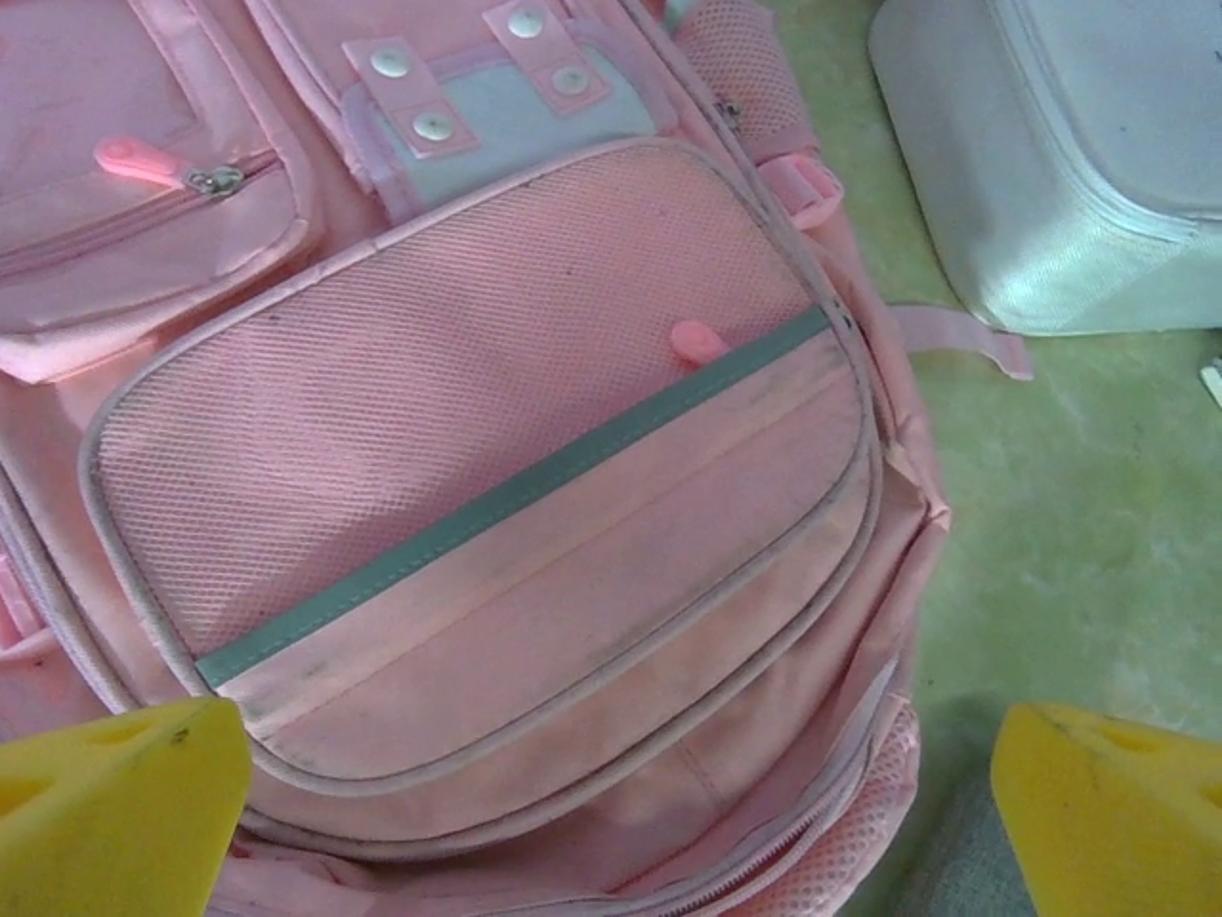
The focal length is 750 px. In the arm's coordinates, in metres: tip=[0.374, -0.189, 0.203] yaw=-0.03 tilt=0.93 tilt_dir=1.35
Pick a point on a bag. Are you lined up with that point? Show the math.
Bag: at (548, 640)
Spot straight below the gripper: (511, 732)
Gap right in the image ~ 0.008 m
Gap up in the image ~ 0.024 m
Image right, in the arm's axes = (cos(yaw), sin(yaw)) = (cos(-0.03), sin(-0.03)) = (1.000, -0.030)
Image up, in the arm's axes = (-sin(yaw), cos(yaw)) = (0.030, 1.000)
Move = gap right * image right + gap up * image up = 0.008 * (1.000, -0.030) + 0.024 * (0.030, 1.000) = (0.009, 0.024) m
Target = tip + move = (0.374, -0.189) + (0.009, 0.024) = (0.383, -0.165) m
Length of the move = sqrt(0.009**2 + 0.024**2) = 0.026 m
Lined up (within 0.02 m)? 0.026 >= 0.02, so no
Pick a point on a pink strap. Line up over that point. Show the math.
Pink strap: at (927, 325)
Spot straight below the gripper: (511, 732)
Gap right in the image ~ 0.194 m
Gap up in the image ~ 0.192 m
Image right, in the arm's axes = (cos(yaw), sin(yaw)) = (cos(-0.03), sin(-0.03)) = (1.000, -0.030)
Image up, in the arm's axes = (-sin(yaw), cos(yaw)) = (0.030, 1.000)
Move = gap right * image right + gap up * image up = 0.194 * (1.000, -0.030) + 0.192 * (0.030, 1.000) = (0.200, 0.186) m
Target = tip + move = (0.374, -0.189) + (0.200, 0.186) = (0.574, -0.003) m
Length of the move = sqrt(0.200**2 + 0.186**2) = 0.273 m
Lined up to begin with (within 0.02 m)? 0.273 >= 0.02, so no
